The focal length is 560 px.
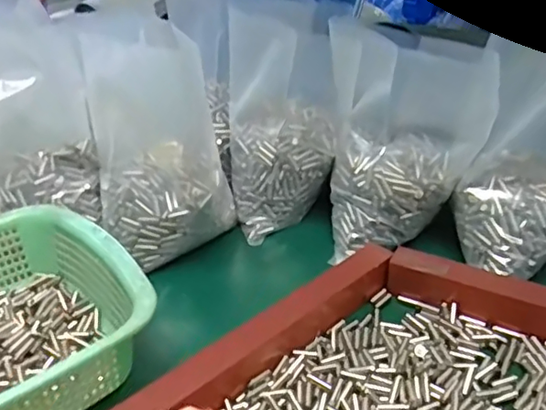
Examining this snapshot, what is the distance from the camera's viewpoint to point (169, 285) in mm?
548

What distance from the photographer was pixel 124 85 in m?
0.487

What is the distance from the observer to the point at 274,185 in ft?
1.859

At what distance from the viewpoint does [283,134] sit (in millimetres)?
567

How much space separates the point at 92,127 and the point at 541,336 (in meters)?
0.437

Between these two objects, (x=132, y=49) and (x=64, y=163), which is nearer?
(x=132, y=49)

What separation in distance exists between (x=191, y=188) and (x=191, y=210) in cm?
2.3

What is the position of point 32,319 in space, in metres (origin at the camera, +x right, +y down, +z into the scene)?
(-0.200, 0.096, 0.464)

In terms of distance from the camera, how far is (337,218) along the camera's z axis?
55.9 centimetres

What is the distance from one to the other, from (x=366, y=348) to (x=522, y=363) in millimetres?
117

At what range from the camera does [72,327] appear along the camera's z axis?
472mm

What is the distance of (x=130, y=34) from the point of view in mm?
513

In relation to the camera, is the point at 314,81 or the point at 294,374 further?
the point at 314,81

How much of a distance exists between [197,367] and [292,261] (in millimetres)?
209

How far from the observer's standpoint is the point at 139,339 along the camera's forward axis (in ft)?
1.701

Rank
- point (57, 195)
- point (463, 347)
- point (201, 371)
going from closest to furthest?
point (201, 371), point (463, 347), point (57, 195)

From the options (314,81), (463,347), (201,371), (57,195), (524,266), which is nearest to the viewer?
(201,371)

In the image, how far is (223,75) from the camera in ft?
1.957

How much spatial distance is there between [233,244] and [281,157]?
105 mm

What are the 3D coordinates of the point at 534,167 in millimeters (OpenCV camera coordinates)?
(238, -35, 507)

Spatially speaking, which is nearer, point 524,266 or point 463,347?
point 463,347

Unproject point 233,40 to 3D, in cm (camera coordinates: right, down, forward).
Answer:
(-3.9, -16.0, 54.3)

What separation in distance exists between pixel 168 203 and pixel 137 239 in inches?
1.76
